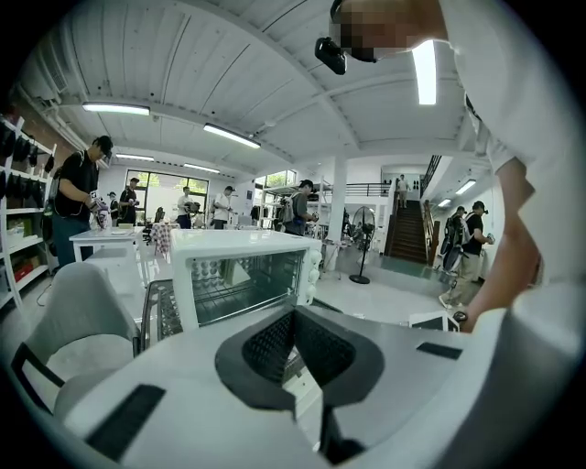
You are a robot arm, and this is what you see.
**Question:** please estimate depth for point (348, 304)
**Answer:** 5.8 feet.

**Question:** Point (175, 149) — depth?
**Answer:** 9.9 feet.

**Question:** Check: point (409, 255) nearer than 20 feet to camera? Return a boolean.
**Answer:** True

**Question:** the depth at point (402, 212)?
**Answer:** 15.4 feet.

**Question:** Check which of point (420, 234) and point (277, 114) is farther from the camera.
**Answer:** Point (420, 234).

